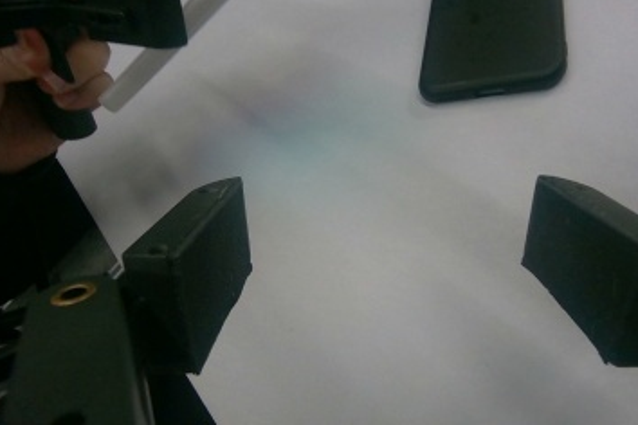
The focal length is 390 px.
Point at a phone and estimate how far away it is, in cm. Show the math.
Position in the image: (494, 44)
Opposite edges: (426, 47), (565, 47)
Span in the image = 565 - 426 = 139 px
Real span ≈ 7.6 cm
Depth = focal length × real span / span in the image = 390 × 7.6 / 139 = 21.3 cm
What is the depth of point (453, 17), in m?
0.241
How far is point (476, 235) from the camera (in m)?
0.181
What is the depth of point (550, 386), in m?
0.143
